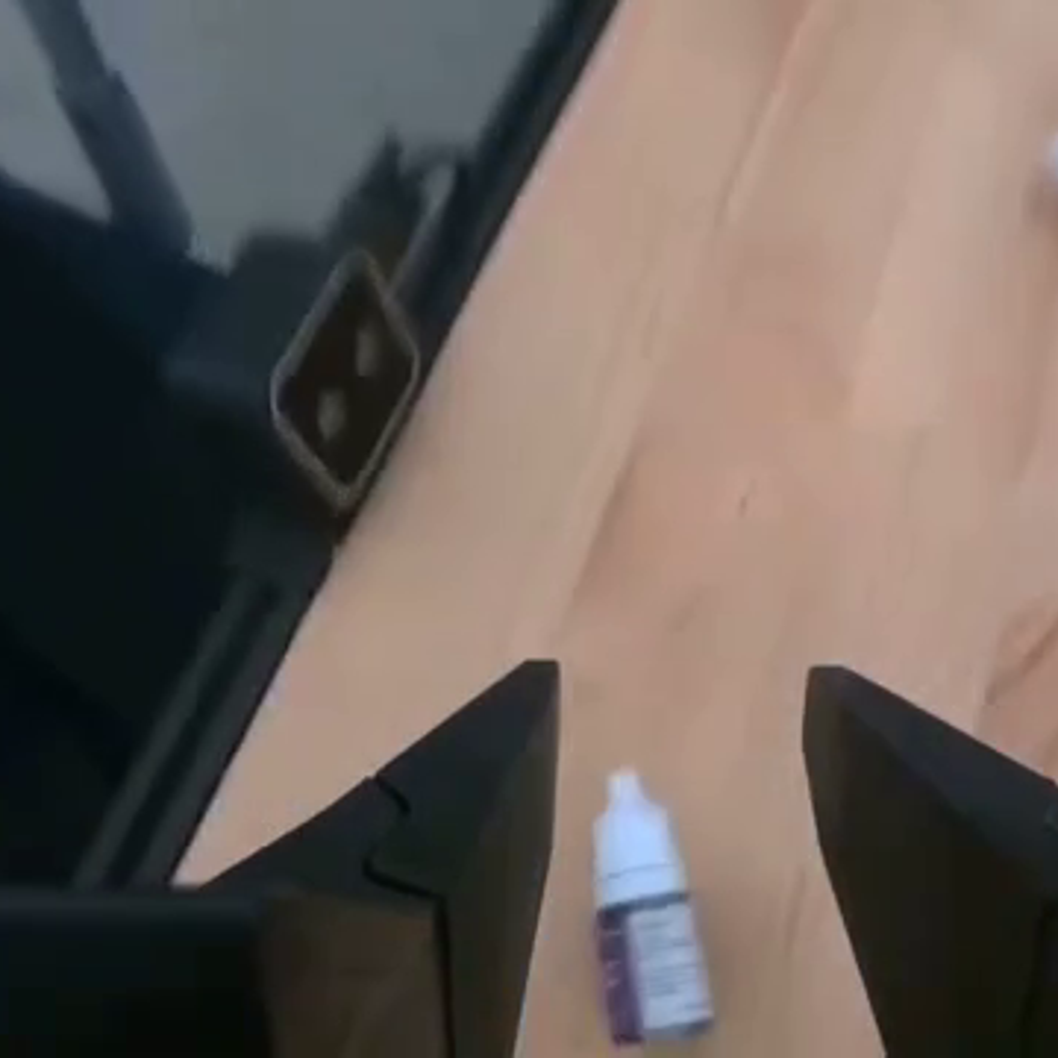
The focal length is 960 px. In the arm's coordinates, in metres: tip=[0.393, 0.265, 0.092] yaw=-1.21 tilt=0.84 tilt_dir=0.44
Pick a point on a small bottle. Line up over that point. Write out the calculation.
Small bottle: pixel (645, 927)
Spot straight below the gripper: (702, 841)
Error right in the picture ≈ -0.011 m
Error up in the picture ≈ -0.017 m
Picture right, in the arm's axes = (cos(yaw), sin(yaw)) = (cos(-1.21), sin(-1.21)) = (0.353, -0.936)
Picture up, in the arm's axes = (-sin(yaw), cos(yaw)) = (0.936, 0.353)
Move = error right · picture right + error up · picture up = -0.011 · (0.353, -0.936) + (-0.017) · (0.936, 0.353) = (-0.020, 0.004) m
Target = tip + move = (0.393, 0.265) + (-0.020, 0.004) = (0.373, 0.269) m
Length of the move = √((-0.020)² + 0.004²) = 0.02040 m
Lined up already (within 0.02 m)? 0.02040 ≥ 0.02, so no
